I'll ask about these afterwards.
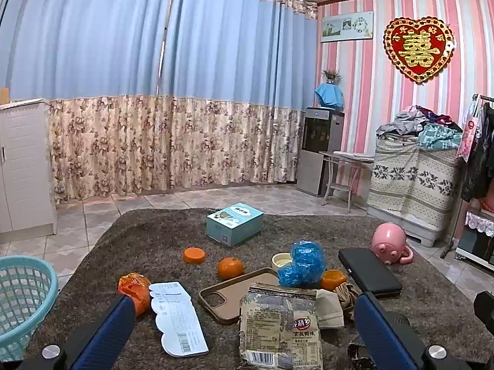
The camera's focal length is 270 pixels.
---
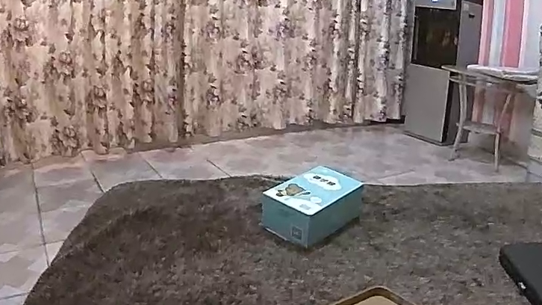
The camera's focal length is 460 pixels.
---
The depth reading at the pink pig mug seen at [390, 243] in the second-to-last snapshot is 50 centimeters.
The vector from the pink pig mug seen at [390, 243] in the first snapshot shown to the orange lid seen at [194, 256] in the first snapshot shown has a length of 40 centimeters.
